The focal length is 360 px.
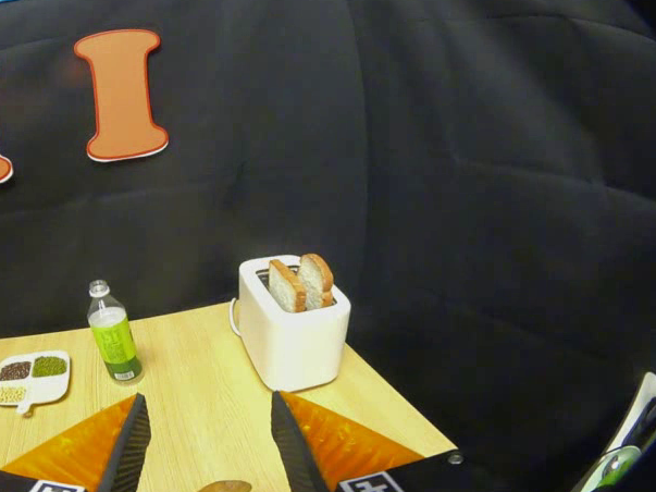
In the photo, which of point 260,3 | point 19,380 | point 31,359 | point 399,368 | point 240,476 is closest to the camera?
point 240,476

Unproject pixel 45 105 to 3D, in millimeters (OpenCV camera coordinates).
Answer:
(-489, -310, 435)

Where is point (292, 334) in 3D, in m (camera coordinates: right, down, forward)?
(-0.041, 0.128, 0.435)

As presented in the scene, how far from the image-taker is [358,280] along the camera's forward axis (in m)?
0.987

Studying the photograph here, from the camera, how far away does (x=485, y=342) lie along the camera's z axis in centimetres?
69.8

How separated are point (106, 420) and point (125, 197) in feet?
2.007

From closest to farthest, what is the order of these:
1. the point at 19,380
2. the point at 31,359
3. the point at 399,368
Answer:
the point at 19,380
the point at 31,359
the point at 399,368

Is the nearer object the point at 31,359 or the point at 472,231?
the point at 31,359

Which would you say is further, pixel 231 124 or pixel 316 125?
pixel 316 125

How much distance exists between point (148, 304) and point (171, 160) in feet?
1.200

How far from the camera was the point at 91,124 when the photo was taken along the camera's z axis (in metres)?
0.504

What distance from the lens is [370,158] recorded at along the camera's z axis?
2.808 ft

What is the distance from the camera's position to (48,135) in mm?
459

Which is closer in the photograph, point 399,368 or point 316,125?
point 316,125

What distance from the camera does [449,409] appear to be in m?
0.772

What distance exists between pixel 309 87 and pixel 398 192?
1.111 ft

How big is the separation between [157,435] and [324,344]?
274 millimetres

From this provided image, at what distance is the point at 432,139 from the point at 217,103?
0.465 metres

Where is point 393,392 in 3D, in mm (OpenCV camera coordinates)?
(118, 245, 491)

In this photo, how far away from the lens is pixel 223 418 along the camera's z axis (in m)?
0.425

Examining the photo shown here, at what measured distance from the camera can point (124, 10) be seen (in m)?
0.454

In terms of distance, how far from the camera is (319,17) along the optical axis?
696 millimetres

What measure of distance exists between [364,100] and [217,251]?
563 mm
